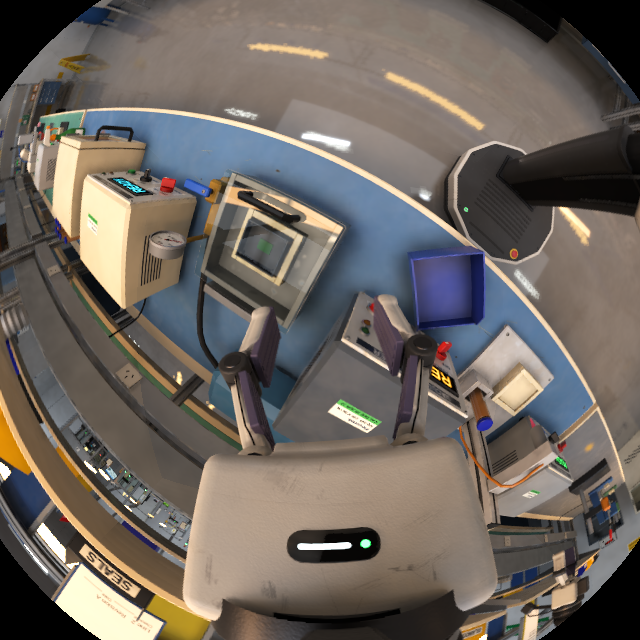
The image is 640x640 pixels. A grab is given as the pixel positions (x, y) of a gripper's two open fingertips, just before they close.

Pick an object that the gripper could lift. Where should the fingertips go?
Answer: [[201, 169], [212, 208]]

